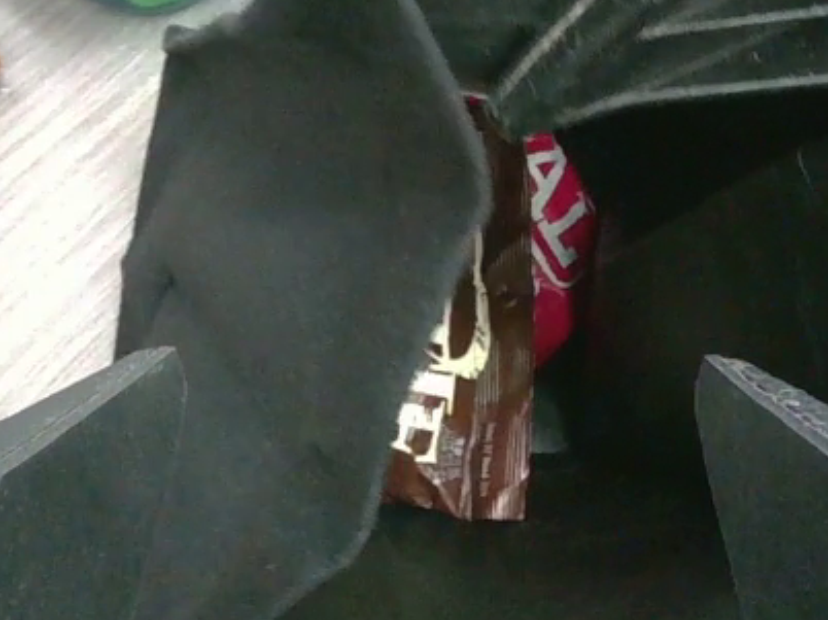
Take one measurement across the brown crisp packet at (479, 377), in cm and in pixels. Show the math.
Actual size: about 14.7 cm
Endpoints: (451, 514), (524, 167)
Apparent size = sqrt((524 - 451)^2 + (514 - 167)^2) = 355 px
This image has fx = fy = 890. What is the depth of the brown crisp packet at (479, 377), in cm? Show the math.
Distance = focal length * actual size / apparent size = 890 * 14.7 / 355 = 36.9 cm
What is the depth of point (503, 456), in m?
0.368
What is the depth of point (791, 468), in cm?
10.9
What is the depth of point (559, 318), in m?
0.400
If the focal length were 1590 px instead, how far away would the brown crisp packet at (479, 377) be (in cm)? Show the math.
Distance = focal length * actual size / apparent size = 1590 * 14.7 / 355 = 65.8 cm
